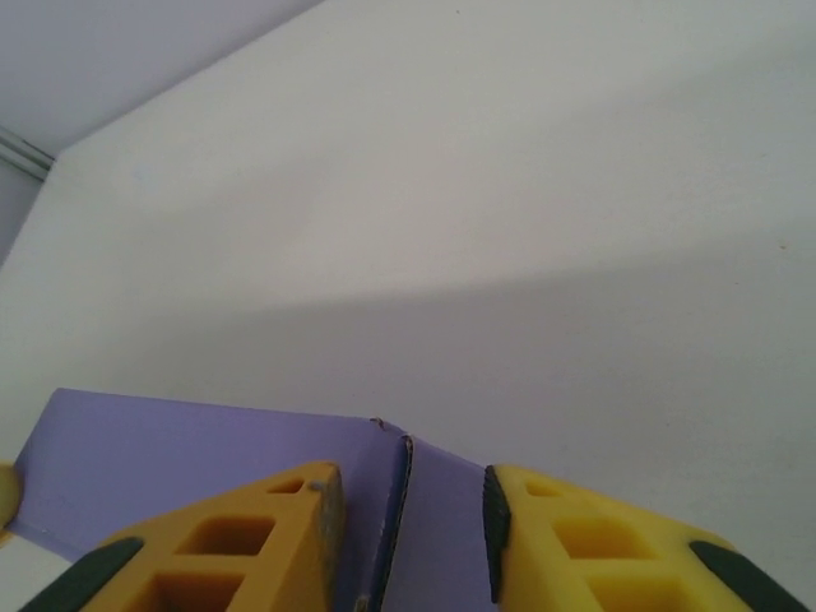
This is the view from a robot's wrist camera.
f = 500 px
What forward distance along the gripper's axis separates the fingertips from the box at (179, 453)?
4 cm

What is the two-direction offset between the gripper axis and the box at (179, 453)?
left by 6 cm, down by 2 cm

